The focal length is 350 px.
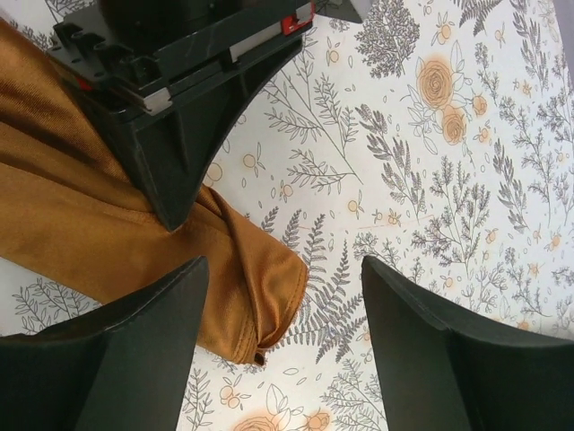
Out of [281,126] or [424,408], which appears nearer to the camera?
[424,408]

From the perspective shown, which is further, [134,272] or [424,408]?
[134,272]

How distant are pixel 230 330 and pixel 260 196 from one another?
0.087 m

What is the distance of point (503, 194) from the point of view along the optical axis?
0.345 m

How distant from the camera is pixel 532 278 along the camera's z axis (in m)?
0.383

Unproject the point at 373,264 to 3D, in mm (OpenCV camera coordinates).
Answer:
(33, 17, 134)

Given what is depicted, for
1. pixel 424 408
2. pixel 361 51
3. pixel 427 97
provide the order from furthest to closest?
pixel 427 97 > pixel 361 51 > pixel 424 408

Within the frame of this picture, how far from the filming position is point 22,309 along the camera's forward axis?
7.21 inches

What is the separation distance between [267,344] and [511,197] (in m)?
0.289

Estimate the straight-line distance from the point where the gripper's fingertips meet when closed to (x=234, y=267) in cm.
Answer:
6.9

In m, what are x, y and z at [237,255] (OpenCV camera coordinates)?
(-0.030, 0.021, 0.211)

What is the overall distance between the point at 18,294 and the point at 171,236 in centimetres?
8.2

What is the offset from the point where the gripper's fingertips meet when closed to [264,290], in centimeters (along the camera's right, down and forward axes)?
(-1.3, 2.4, 6.4)

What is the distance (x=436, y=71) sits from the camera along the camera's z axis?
288 millimetres

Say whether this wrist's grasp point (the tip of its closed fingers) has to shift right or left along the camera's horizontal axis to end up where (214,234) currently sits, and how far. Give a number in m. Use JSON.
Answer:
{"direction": "left", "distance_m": 0.041}

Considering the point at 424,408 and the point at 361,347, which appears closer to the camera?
the point at 424,408

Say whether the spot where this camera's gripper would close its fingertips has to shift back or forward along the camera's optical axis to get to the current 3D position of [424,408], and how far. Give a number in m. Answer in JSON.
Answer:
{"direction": "back", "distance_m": 0.068}

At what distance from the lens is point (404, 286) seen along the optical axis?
0.352ft

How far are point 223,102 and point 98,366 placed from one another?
13.6 cm

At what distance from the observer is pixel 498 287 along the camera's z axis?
359 mm

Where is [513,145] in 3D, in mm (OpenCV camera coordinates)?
(222, -73, 343)

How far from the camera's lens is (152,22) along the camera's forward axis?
12.4cm

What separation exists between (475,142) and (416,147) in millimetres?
73

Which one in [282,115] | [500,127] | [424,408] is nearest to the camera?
[424,408]

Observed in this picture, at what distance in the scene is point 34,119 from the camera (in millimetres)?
167

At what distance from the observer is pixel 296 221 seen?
0.248 meters

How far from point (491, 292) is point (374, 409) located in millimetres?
169
